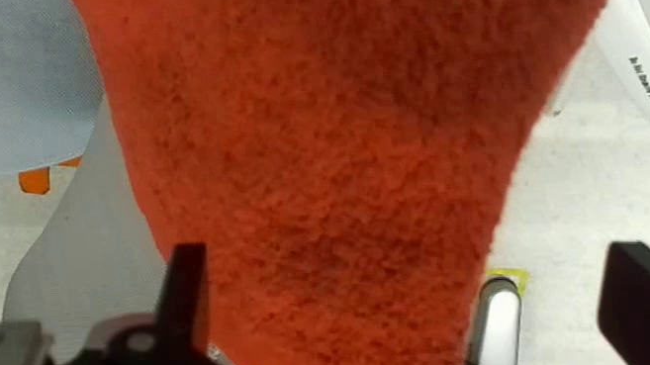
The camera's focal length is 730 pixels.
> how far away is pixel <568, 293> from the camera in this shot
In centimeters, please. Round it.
Close to 132 cm.
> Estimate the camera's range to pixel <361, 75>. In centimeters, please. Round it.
15 cm.
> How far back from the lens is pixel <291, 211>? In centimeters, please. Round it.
I'd say 17 cm.
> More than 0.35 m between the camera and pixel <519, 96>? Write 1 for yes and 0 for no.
0
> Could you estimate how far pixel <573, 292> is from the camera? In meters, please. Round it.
It's 1.32 m away.
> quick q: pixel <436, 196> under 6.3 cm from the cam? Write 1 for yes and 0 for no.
0
